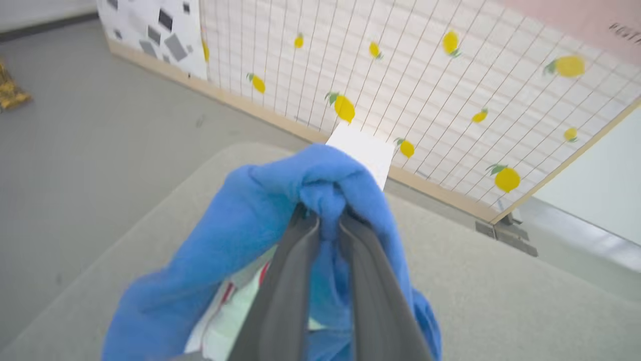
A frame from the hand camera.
Okay, the white panel at (150, 30) versus the floor at (75, 131): which one's closer to the camera? Answer in a sentence.

The floor is in front.

Depth estimate for pixel (434, 180), please. Answer in a sentence.

I'd say 91.4 cm.

Camera distance of pixel (559, 246)? Answer in a sentence.

The camera is 93.1 cm from pixel (559, 246).

